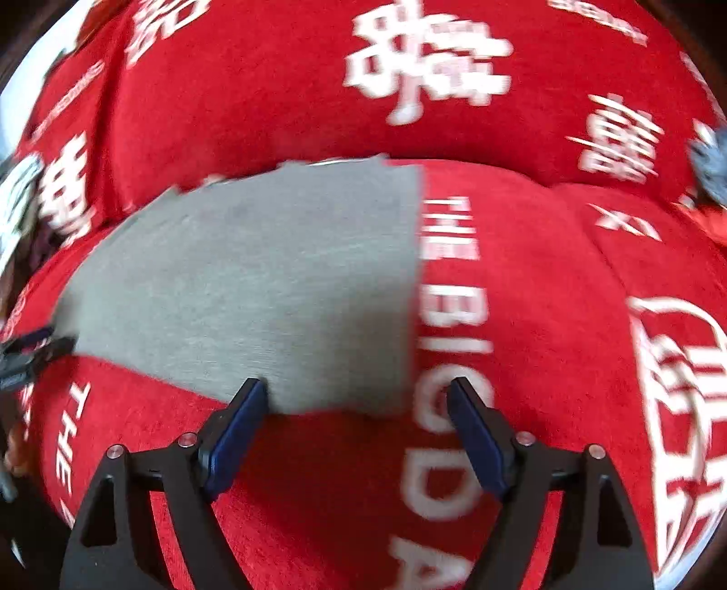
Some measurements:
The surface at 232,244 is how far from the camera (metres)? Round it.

Approx. 0.19 m

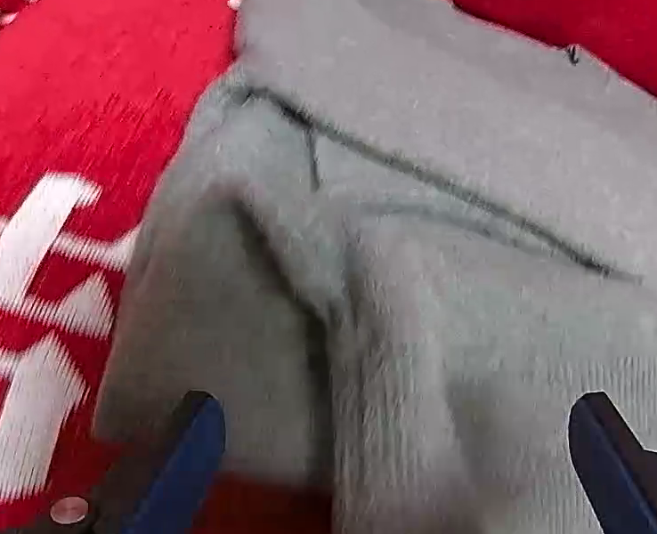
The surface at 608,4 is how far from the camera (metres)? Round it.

Approx. 0.38 m

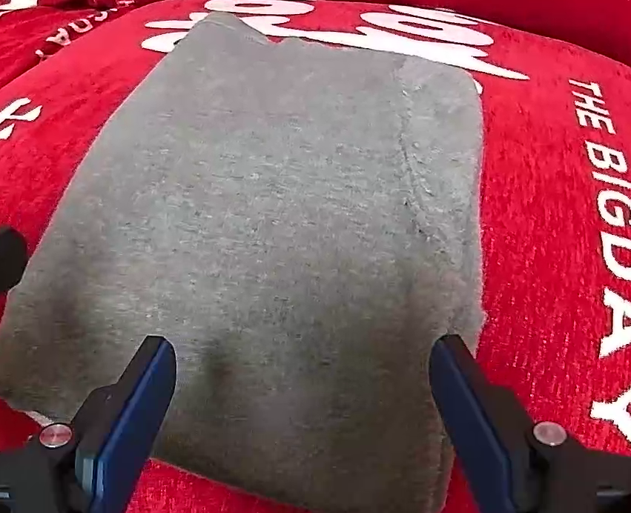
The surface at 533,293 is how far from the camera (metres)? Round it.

Approx. 0.21 m

